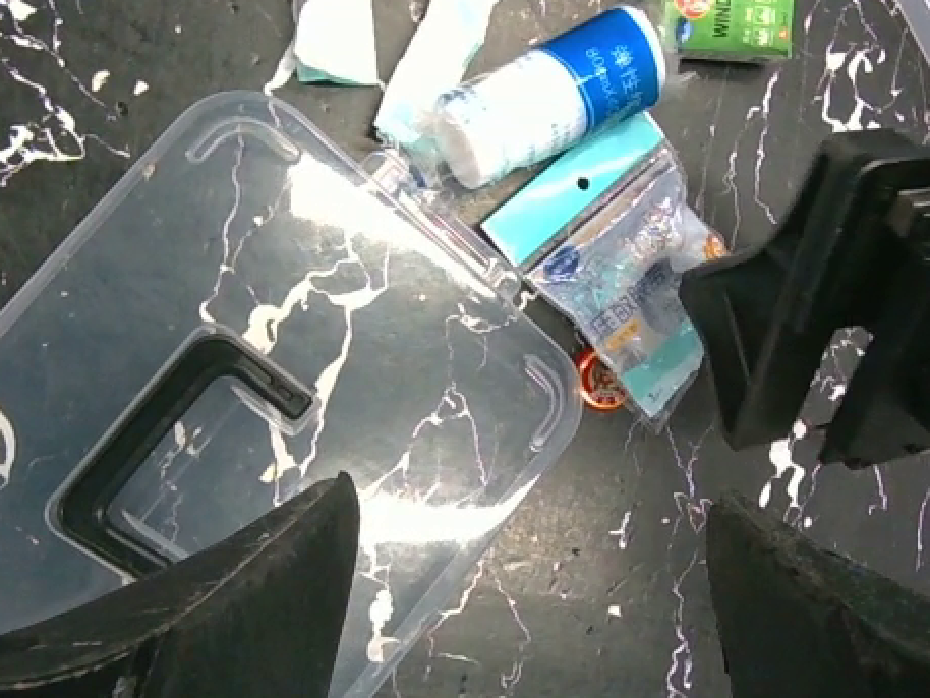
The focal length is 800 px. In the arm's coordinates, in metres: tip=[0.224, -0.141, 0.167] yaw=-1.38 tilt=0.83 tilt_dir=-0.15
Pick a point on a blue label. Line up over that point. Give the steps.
Blue label: at (607, 53)
Where the gripper would land: (391, 417)
Gap right in the picture ≈ 0.066 m
Gap up in the picture ≈ 0.125 m
Picture right, in the arm's axes = (cos(yaw), sin(yaw)) = (cos(-1.38), sin(-1.38)) = (0.190, -0.982)
Picture up, in the arm's axes = (-sin(yaw), cos(yaw)) = (0.982, 0.190)
Move = gap right * picture right + gap up * picture up = 0.066 * (0.190, -0.982) + 0.125 * (0.982, 0.190) = (0.135, -0.041) m
Goal = tip + move = (0.224, -0.141) + (0.135, -0.041) = (0.359, -0.182) m
Length of the move = sqrt(0.135^2 + (-0.041)^2) = 0.141 m
Lined up to begin with (within 0.02 m)? 0.141 >= 0.02, so no
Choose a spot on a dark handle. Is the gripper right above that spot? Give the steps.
Dark handle: at (214, 359)
Where the gripper would land: (391, 417)
Gap right in the picture ≈ -0.059 m
Gap up in the picture ≈ 0.023 m
Picture right, in the arm's axes = (cos(yaw), sin(yaw)) = (cos(-1.38), sin(-1.38)) = (0.190, -0.982)
Picture up, in the arm's axes = (-sin(yaw), cos(yaw)) = (0.982, 0.190)
Move = gap right * picture right + gap up * picture up = -0.059 * (0.190, -0.982) + 0.023 * (0.982, 0.190) = (0.011, 0.062) m
Goal = tip + move = (0.224, -0.141) + (0.011, 0.062) = (0.235, -0.079) m
Length of the move = sqrt(0.011^2 + 0.062^2) = 0.063 m
Lined up (within 0.02 m)? 0.063 >= 0.02, so no
